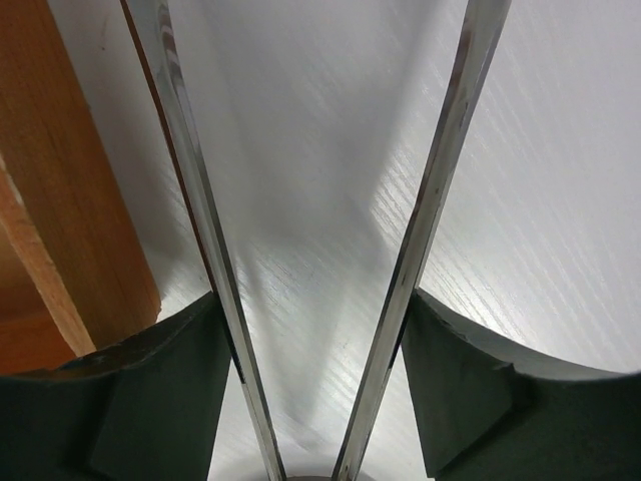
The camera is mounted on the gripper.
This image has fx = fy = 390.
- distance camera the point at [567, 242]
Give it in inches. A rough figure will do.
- Along the camera's viewing axis, the point at [567, 242] is 6 inches out.
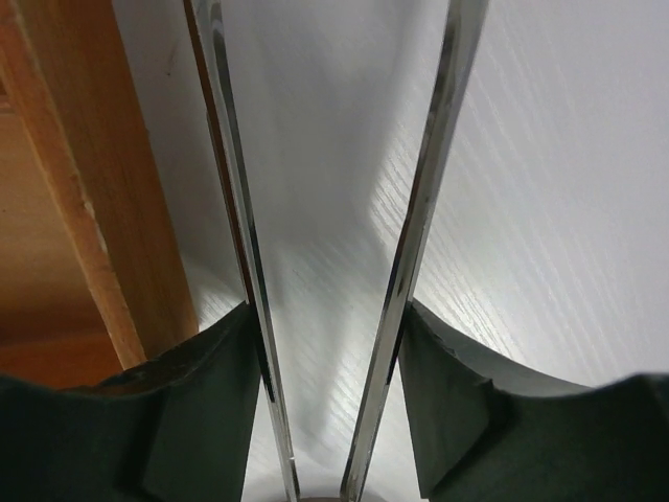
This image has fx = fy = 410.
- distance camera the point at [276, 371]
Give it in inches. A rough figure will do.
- Along the camera's viewing axis, the point at [276, 371] is 7 inches out.
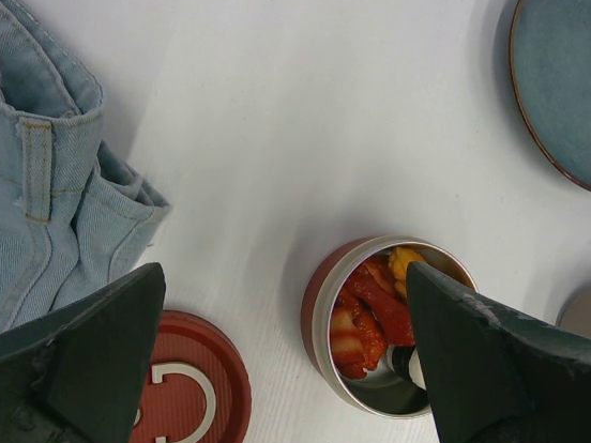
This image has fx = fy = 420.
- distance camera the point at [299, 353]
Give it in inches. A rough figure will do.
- Along the camera's viewing axis, the point at [299, 353] is 12 inches out.
